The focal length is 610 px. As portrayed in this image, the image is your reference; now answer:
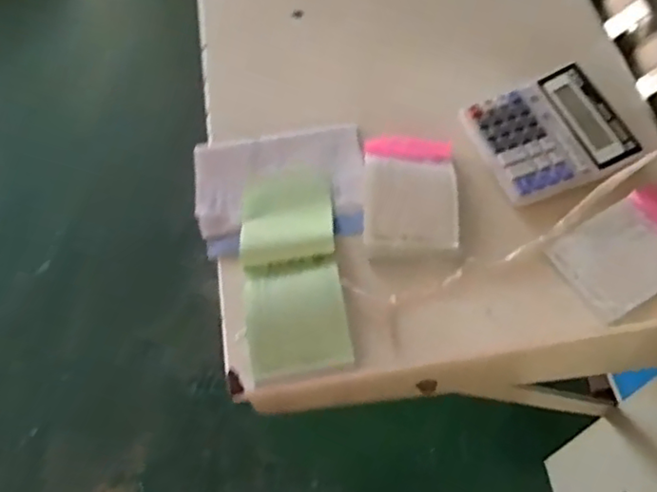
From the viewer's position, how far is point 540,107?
2.481 ft

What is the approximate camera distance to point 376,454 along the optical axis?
4.604 feet

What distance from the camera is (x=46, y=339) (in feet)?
5.305

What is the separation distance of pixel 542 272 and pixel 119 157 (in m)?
1.518

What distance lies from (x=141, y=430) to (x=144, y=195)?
68.5cm

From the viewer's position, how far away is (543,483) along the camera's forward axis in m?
1.328

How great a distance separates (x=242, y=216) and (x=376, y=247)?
16.6 cm

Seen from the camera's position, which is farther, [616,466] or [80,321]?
[80,321]

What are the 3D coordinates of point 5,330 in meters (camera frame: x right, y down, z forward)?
(-0.860, 0.224, 1.642)

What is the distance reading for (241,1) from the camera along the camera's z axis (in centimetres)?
90.4

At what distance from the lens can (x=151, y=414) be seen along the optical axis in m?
1.491

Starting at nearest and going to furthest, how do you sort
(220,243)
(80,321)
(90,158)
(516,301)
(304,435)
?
(516,301) < (220,243) < (304,435) < (80,321) < (90,158)

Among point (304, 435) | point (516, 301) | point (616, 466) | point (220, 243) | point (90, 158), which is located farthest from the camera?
point (90, 158)

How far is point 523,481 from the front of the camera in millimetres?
1343

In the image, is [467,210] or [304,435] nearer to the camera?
[467,210]

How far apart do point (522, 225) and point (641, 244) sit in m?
0.126

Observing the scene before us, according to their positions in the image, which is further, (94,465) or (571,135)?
(94,465)

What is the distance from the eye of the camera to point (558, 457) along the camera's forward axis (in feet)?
4.250

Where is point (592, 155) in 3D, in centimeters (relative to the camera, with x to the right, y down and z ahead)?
(30.8, -10.6, 71.0)

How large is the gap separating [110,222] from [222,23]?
1050mm

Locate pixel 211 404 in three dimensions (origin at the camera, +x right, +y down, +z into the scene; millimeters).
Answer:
(-282, 382, 1482)

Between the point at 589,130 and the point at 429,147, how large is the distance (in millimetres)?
190

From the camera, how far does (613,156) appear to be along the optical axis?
706 millimetres
